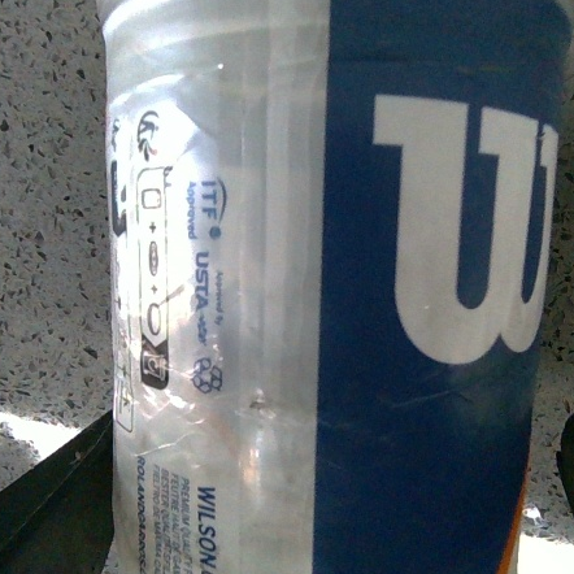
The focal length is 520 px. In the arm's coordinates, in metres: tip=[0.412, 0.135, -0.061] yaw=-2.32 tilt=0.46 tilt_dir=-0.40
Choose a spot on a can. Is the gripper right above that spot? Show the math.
Can: pixel (331, 161)
Where the gripper would land: (333, 426)
Offset right in the picture ≈ 0.002 m
Offset up in the picture ≈ 0.044 m
Picture right, in the arm's axes = (cos(yaw), sin(yaw)) = (cos(-2.32), sin(-2.32)) = (-0.681, -0.732)
Picture up, in the arm's axes = (-sin(yaw), cos(yaw)) = (0.732, -0.681)
Move = offset right × picture right + offset up × picture up = 0.002 × (-0.681, -0.732) + 0.044 × (0.732, -0.681) = (0.031, -0.031) m
Goal = tip + move = (0.412, 0.135) + (0.031, -0.031) = (0.443, 0.104) m
Distance to move = √(0.031² + (-0.031)²) = 0.044 m
Lined up (within 0.02 m)? 0.044 ≥ 0.02, so no
